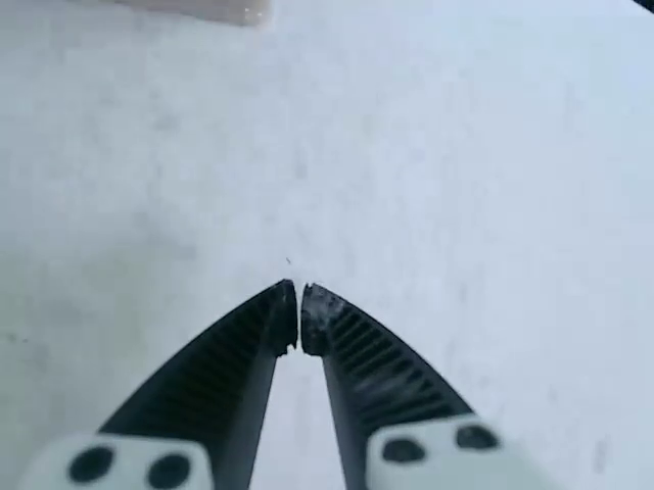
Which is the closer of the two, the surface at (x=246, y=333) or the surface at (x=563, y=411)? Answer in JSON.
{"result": "surface at (x=246, y=333)"}
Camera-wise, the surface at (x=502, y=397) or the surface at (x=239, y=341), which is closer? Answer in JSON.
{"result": "surface at (x=239, y=341)"}
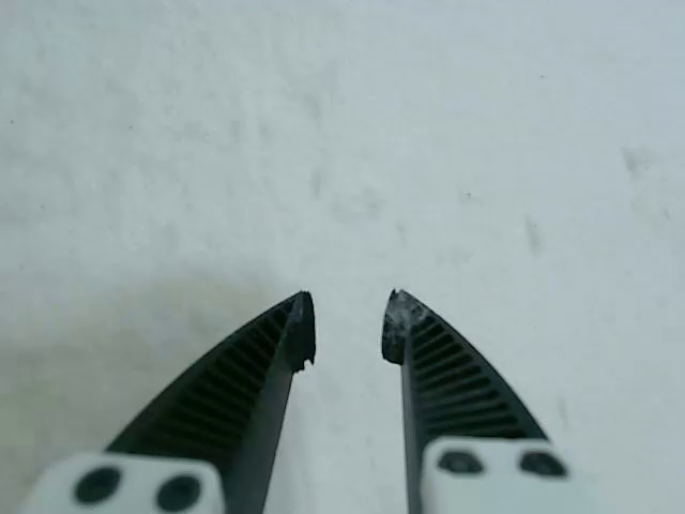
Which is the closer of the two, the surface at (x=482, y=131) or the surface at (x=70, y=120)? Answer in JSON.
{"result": "surface at (x=70, y=120)"}
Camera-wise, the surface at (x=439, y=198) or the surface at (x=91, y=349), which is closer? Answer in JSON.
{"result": "surface at (x=91, y=349)"}
